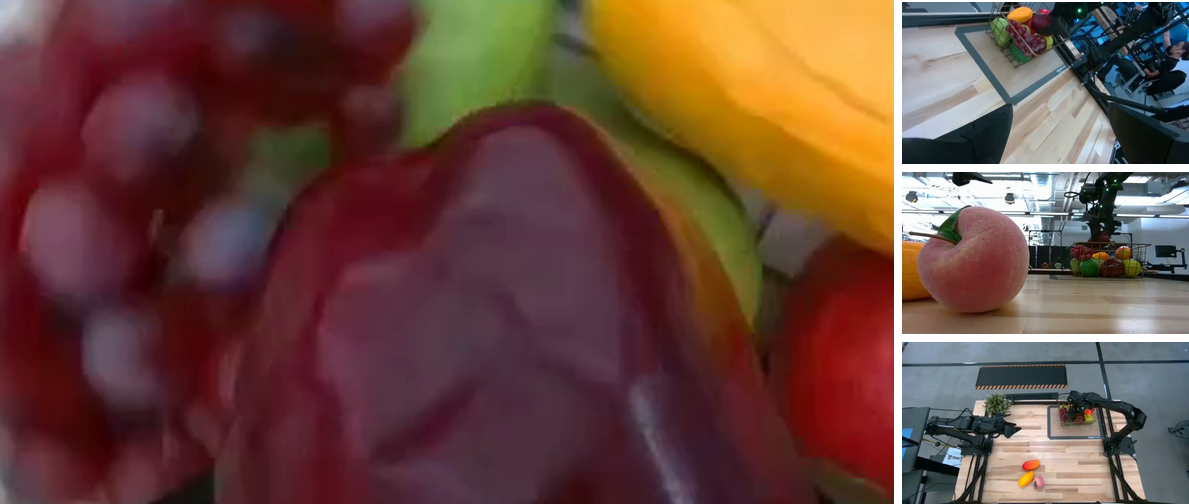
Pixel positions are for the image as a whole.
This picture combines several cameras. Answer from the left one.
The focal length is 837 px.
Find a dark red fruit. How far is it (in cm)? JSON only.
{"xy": [504, 448], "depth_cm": 7.1}
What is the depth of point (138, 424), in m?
0.147
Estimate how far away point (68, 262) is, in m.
0.140
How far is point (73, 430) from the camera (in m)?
0.149
